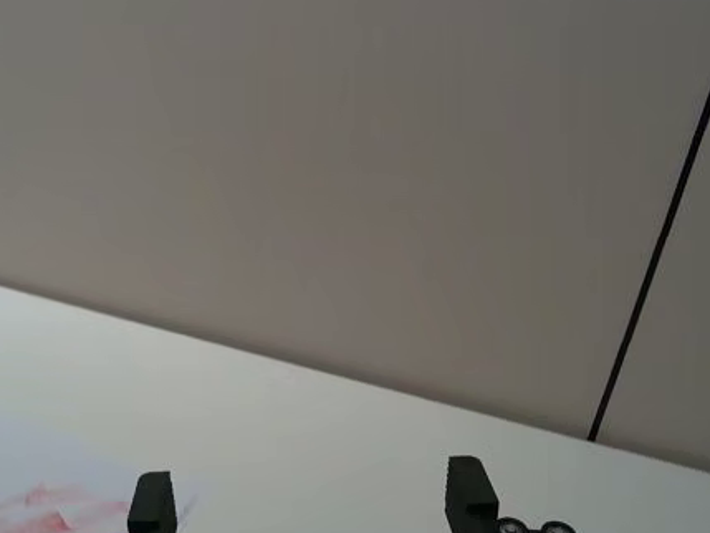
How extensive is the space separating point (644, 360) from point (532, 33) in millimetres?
204

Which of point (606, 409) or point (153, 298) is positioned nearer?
point (606, 409)

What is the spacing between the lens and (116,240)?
0.485 metres

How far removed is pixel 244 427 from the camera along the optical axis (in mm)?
406

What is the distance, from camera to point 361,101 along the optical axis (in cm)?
39.3

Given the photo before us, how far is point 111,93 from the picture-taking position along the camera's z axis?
0.435m

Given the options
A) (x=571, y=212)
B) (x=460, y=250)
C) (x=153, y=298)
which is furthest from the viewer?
(x=153, y=298)

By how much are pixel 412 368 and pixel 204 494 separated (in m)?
0.173

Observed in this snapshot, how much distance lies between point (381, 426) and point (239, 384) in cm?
10.2

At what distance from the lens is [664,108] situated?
1.156 ft

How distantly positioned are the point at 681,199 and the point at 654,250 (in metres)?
0.032

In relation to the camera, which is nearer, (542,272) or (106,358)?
(542,272)

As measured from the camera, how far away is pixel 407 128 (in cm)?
39.3

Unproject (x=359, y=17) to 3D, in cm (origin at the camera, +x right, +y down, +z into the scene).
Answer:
(0.2, -13.8, 37.5)

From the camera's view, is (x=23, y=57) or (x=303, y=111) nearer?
(x=303, y=111)

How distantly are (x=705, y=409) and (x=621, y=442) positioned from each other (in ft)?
0.180

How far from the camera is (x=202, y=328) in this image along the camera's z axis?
0.496 m

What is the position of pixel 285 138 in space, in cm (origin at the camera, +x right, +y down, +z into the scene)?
(-4.4, -8.0, 41.6)

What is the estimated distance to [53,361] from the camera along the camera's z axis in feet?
1.447

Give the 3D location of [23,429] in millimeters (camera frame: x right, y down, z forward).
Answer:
(-204, 100, 378)

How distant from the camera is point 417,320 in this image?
1.453ft

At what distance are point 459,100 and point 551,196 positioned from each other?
0.076 m

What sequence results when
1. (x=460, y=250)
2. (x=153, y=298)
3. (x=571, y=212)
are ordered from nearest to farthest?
(x=571, y=212)
(x=460, y=250)
(x=153, y=298)
